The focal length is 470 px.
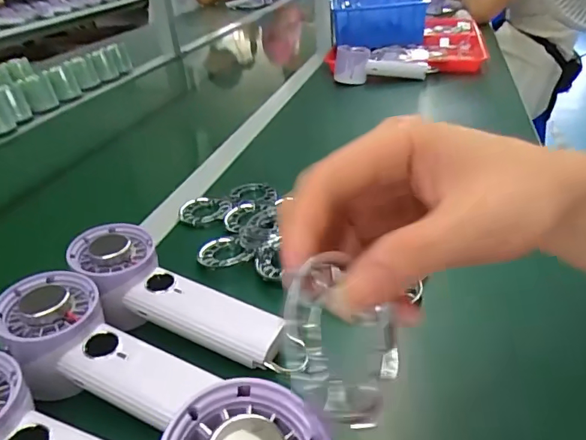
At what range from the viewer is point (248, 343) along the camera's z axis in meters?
0.313

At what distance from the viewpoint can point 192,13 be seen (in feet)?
7.076

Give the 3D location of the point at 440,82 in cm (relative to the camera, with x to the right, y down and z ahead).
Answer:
(29.3, -27.4, 94.7)

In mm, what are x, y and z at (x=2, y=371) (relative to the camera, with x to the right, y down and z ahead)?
(-163, 85, 267)

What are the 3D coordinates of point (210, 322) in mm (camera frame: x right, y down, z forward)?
(-56, 70, 324)

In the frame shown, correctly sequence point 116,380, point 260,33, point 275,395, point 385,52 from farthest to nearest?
point 260,33, point 385,52, point 116,380, point 275,395

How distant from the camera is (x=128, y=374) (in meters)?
0.285

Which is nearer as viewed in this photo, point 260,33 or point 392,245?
point 392,245

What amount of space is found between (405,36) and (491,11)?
54.8cm

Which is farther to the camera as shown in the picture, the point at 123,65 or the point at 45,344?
the point at 123,65

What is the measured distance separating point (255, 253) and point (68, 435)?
20.9 cm

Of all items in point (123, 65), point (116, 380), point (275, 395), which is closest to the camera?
point (275, 395)

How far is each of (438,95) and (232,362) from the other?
0.796m

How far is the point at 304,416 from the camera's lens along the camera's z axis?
0.184 metres

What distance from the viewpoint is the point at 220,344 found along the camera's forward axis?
1.050 feet

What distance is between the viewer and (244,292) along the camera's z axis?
0.418 m

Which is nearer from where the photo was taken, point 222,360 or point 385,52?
point 222,360

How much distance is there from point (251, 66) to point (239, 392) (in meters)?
2.760

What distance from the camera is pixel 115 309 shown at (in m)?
0.355

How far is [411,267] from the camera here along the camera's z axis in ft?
0.541

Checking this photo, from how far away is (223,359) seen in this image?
32.3 centimetres

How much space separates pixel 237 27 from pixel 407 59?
1.571 meters

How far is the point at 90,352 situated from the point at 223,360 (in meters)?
0.084
